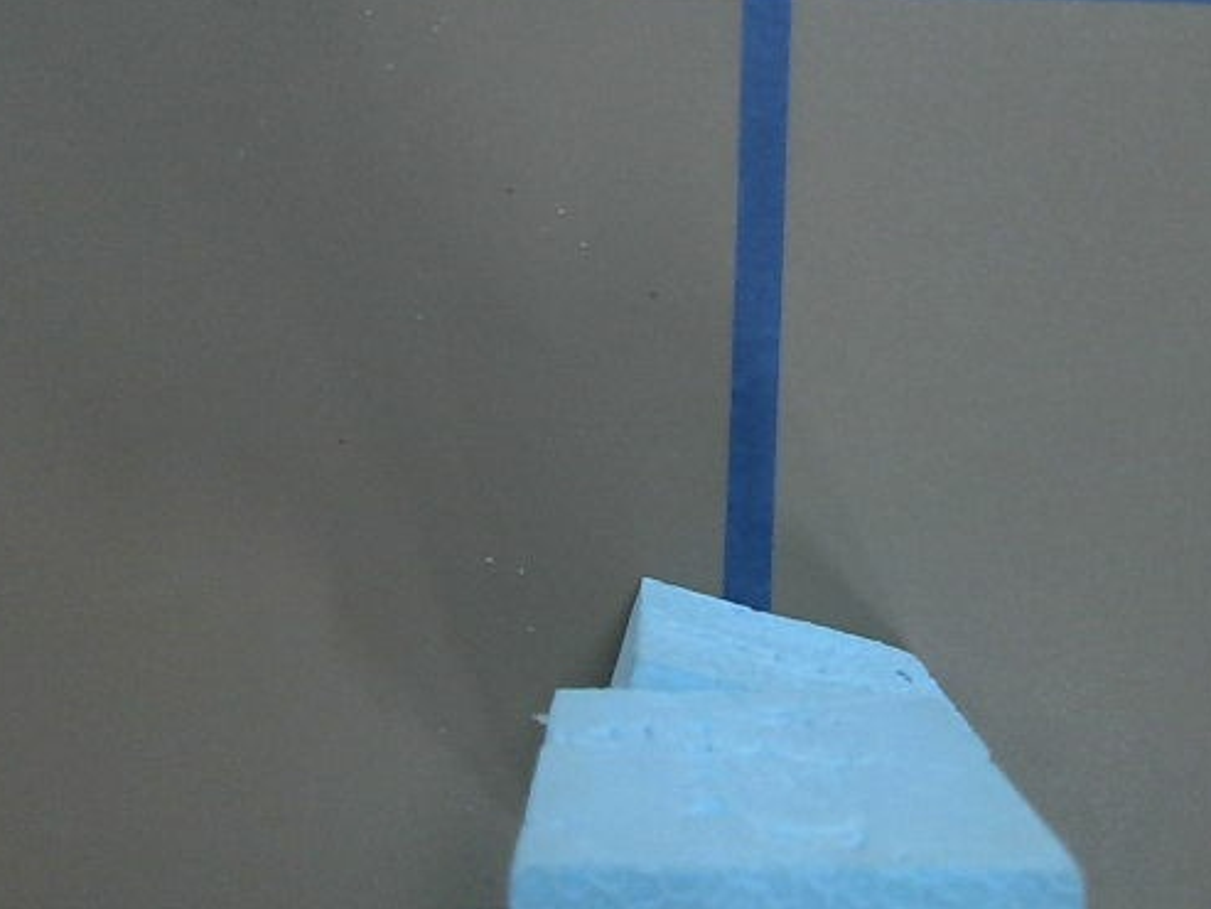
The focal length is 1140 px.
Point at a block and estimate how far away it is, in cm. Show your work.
Pixel: (686, 807)
Edge pixels: (529, 809), (1030, 809)
Size in pixels = 1030 - 529 = 501 px
Real size ≈ 5.5 cm
Distance from the camera = focal length · real size / size in pixels = 1140 · 5.5 / 501 = 12.5 cm
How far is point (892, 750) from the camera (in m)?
0.14
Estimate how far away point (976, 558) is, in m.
0.23
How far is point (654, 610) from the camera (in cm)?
21.5
